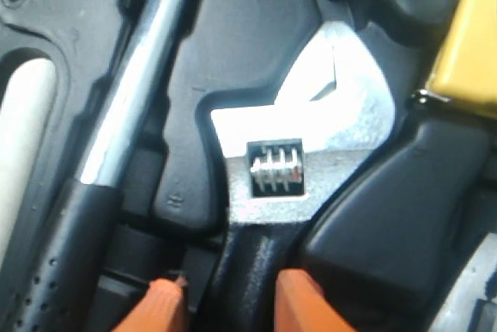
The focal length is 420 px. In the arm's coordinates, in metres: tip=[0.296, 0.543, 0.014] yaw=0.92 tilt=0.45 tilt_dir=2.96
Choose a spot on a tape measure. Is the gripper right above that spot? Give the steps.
Tape measure: at (470, 75)
Where the gripper would land: (237, 297)
Offset right in the image ~ 0.062 m
Offset up in the image ~ 0.062 m
Image right, in the arm's axes = (cos(yaw), sin(yaw)) = (cos(0.92), sin(0.92)) = (0.606, 0.796)
Image up, in the arm's axes = (-sin(yaw), cos(yaw)) = (-0.796, 0.606)
Move = offset right * image right + offset up * image up = 0.062 * (0.606, 0.796) + 0.062 * (-0.796, 0.606) = (-0.012, 0.087) m
Goal = tip + move = (0.296, 0.543) + (-0.012, 0.087) = (0.284, 0.630) m
Length of the move = sqrt((-0.012)**2 + 0.087**2) = 0.088 m
Lined up (within 0.02 m)? 0.088 >= 0.02, so no
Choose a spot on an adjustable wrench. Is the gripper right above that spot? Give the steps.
Adjustable wrench: at (291, 150)
Where the gripper would land: (237, 297)
Offset right in the image ~ 0.015 m
Offset up in the image ~ 0.044 m
Image right, in the arm's axes = (cos(yaw), sin(yaw)) = (cos(0.92), sin(0.92)) = (0.606, 0.796)
Image up, in the arm's axes = (-sin(yaw), cos(yaw)) = (-0.796, 0.606)
Move = offset right * image right + offset up * image up = 0.015 * (0.606, 0.796) + 0.044 * (-0.796, 0.606) = (-0.026, 0.039) m
Goal = tip + move = (0.296, 0.543) + (-0.026, 0.039) = (0.270, 0.582) m
Length of the move = sqrt((-0.026)**2 + 0.039**2) = 0.047 m
Lined up (within 0.02 m)? 0.047 >= 0.02, so no
